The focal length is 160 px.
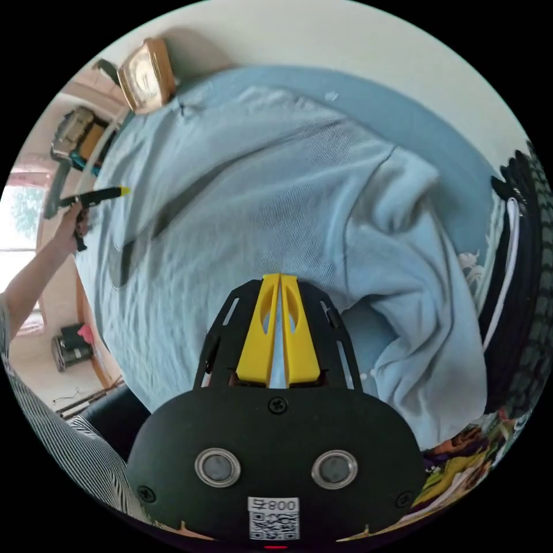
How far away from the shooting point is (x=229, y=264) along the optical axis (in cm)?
24.0

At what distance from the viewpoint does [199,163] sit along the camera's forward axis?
254 mm

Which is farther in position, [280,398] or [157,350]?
[157,350]

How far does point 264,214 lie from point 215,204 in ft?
0.32

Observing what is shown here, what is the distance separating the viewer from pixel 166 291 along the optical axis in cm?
28.7

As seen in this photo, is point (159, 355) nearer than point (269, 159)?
No

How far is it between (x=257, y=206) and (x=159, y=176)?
0.32 metres

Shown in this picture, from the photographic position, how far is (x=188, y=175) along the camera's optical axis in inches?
10.28

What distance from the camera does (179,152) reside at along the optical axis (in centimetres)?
27.3

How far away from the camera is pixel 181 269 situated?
27.0 centimetres

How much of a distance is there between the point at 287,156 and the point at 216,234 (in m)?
0.17

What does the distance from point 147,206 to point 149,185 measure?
7.2 centimetres

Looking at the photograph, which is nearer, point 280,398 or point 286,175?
point 280,398

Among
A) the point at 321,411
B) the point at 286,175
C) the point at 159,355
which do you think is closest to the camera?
the point at 321,411

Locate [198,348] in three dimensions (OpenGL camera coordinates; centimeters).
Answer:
(-14.8, -12.0, -25.8)

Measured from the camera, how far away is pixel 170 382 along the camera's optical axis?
296mm

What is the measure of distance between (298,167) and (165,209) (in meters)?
0.28

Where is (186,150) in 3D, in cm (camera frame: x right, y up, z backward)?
(-22.0, 31.0, -26.7)

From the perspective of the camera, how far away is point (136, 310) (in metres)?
0.33

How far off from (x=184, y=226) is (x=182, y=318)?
0.17 m

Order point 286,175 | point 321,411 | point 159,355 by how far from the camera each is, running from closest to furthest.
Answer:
point 321,411
point 286,175
point 159,355

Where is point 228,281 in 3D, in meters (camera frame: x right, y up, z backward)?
(-0.078, 0.001, -0.239)

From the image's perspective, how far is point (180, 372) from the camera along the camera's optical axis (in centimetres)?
28.5
